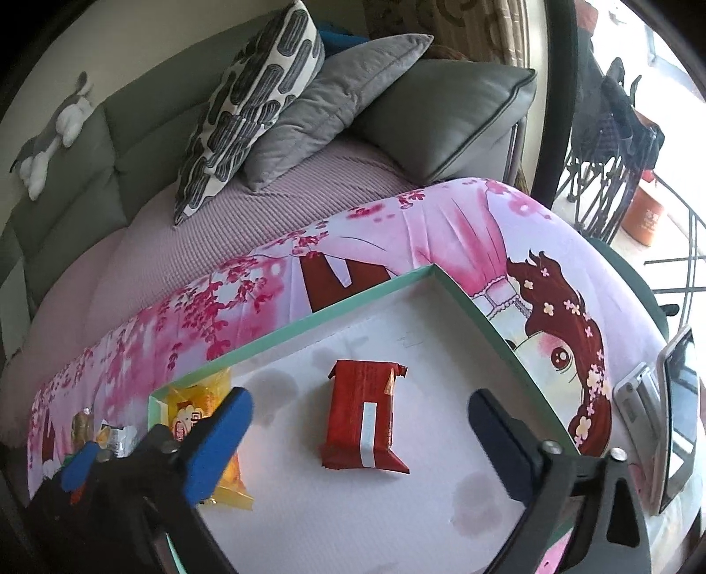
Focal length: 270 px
Report the depth value at the surface at (435, 432).

Around 17.1 cm.

What depth does the camera see the surface at (547, 272) at?

Around 22.6 cm.

depth from camera for the surface at (208, 459)

Around 7.0 cm.

